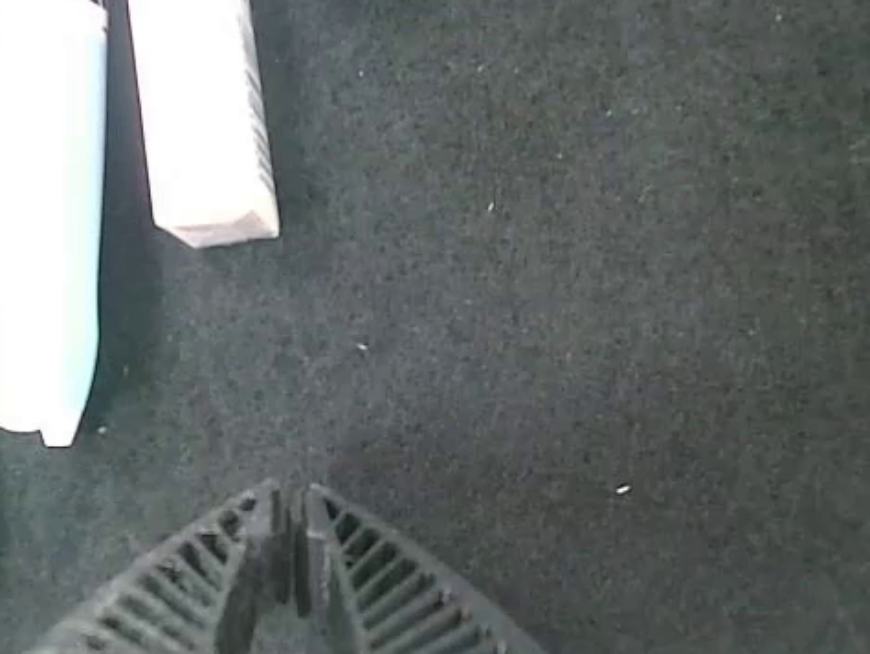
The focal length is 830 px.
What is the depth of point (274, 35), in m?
0.146
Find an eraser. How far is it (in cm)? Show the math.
Position in the image: (200, 98)
Edges: (140, 107), (262, 91)
Size in pixels = sqrt((262 - 140)**2 + (107 - 91)**2) = 123 px
Real size ~ 2.0 cm
Depth = focal length * real size / size in pixels = 830 * 2.0 / 123 = 13.5 cm
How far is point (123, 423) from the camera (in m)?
0.144
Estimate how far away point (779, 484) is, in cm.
13.6
